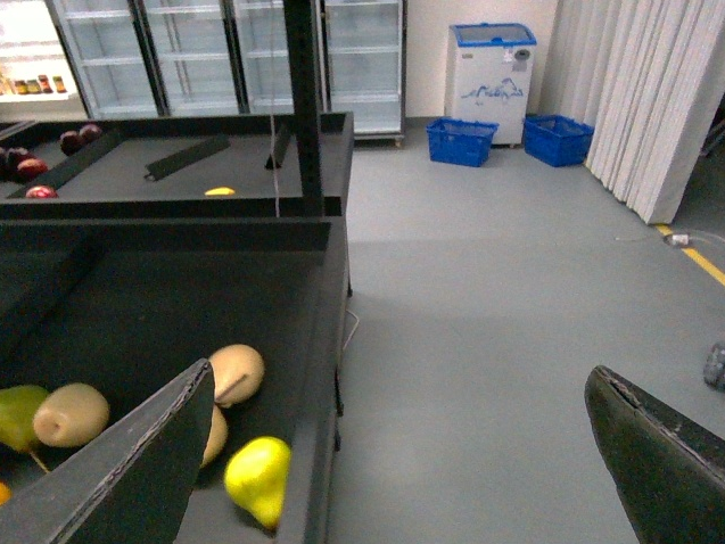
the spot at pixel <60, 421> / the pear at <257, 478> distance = 25 cm
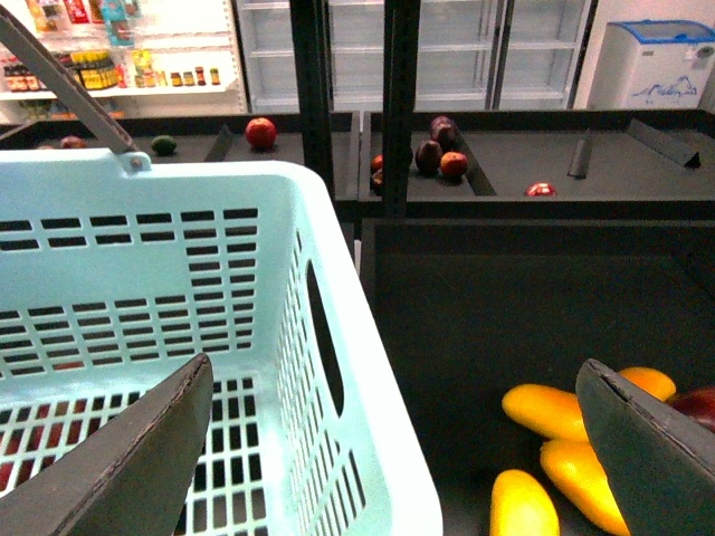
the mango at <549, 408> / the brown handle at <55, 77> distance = 56 cm
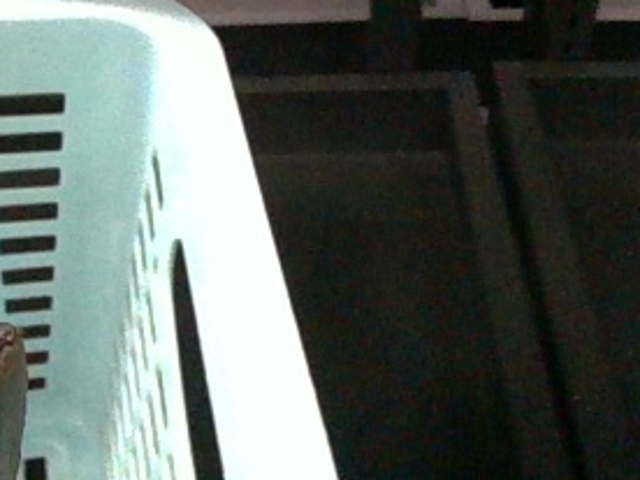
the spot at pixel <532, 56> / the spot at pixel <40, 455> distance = 60 cm
